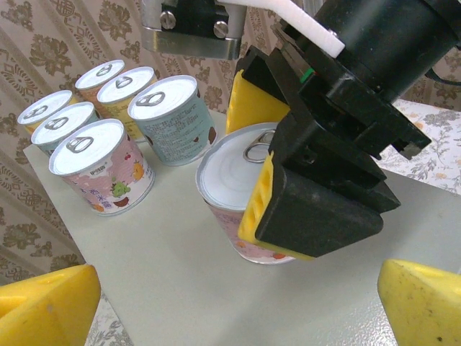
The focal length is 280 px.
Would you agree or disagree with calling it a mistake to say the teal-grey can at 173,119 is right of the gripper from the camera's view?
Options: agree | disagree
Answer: agree
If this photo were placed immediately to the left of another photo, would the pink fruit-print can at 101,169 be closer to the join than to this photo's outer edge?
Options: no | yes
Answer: no
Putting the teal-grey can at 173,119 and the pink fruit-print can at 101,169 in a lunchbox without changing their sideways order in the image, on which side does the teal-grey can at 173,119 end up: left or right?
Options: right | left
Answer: right
